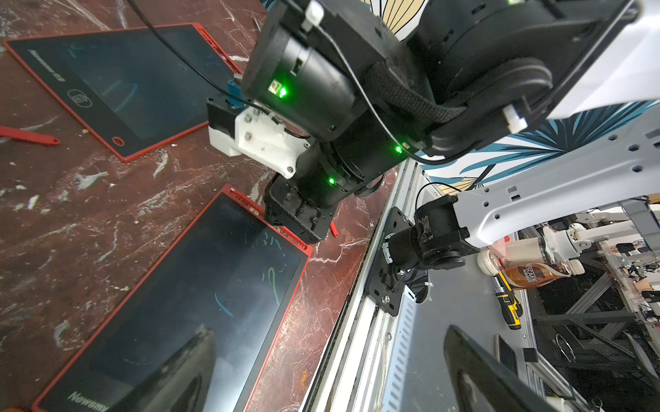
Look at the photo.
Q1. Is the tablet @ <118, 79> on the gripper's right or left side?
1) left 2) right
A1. 1)

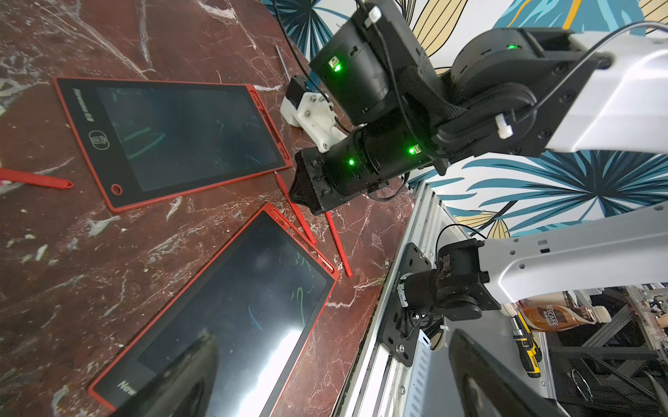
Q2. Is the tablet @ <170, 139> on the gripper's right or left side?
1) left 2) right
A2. 1)

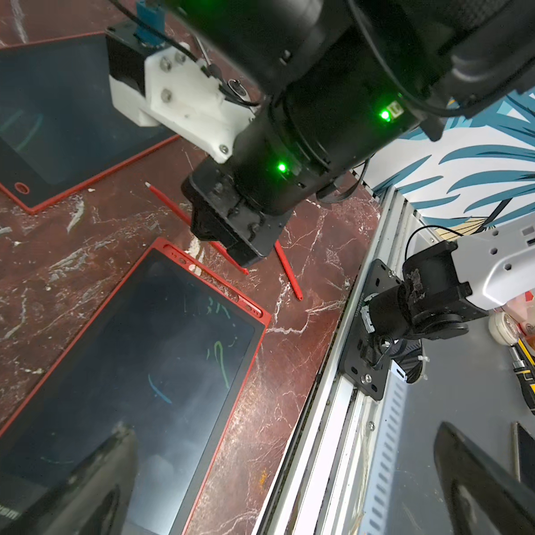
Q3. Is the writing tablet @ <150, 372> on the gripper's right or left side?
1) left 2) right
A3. 1)

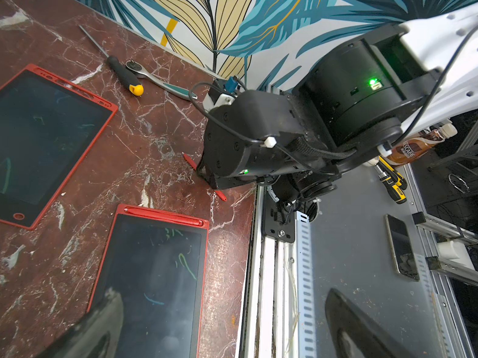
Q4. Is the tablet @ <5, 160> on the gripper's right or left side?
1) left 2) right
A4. 1)

